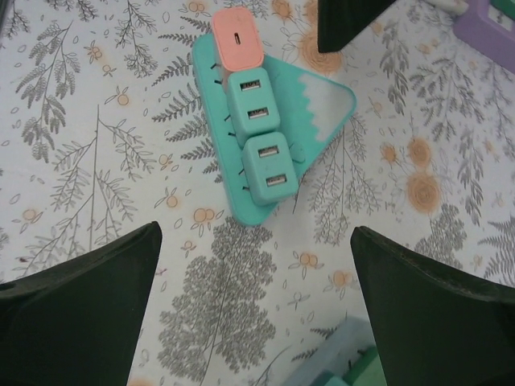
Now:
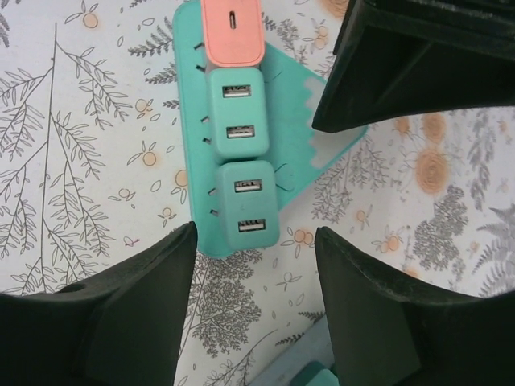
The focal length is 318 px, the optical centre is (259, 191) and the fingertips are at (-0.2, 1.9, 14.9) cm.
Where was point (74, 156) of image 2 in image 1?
[113, 204]
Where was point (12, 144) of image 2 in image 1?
[67, 198]
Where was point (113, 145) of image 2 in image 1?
[143, 193]
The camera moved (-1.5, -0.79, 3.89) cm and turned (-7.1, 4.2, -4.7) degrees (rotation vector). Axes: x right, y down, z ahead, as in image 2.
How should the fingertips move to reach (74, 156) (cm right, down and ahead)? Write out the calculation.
In image 1: (113, 204)
Lens distortion: small, but the point shifts too little to triangulate reliably
Depth by eye ≈ 18.7 cm
Right of the camera = (x - centre x) · depth / focal length = (74 - 259) · 18.7 / 318 = -10.9 cm
Down from the camera = (y - centre y) · depth / focal length = (156 - 191) · 18.7 / 318 = -2.1 cm
From the fingertips = (right, down, depth) - fingertips = (-10.9, -2.1, 18.7) - (-0.2, 1.9, 14.9) = (-10.7, -4.0, 3.8) cm
Is that point where the fingertips would close? no
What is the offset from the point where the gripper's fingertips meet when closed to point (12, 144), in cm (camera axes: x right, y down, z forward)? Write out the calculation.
In image 1: (67, 198)
Lens distortion: small
With the camera's turn undone = (67, 198) rotated by (7.1, -4.2, 4.7) degrees = (34, 140)
Shift in x = 34 - 12 = 22 px
Pixels from centre = 34 - 259 = -225 px
Depth = (focal length · move right - pixels from centre · move ahead) / shift = (318 · (-1.5) - (-225) · 3.89) / 22 = (-477 - (-875.25)) / 22 = 398.25 / 22 = 18.1 cm
Right of the camera ≈ -14.3 cm
Down from the camera ≈ -2.7 cm
From the fingertips = (right, down, depth) - fingertips = (-14.3, -2.7, 18.1) - (-0.2, 1.9, 14.9) = (-14.1, -4.6, 3.2) cm
Is that point where the fingertips would close? no
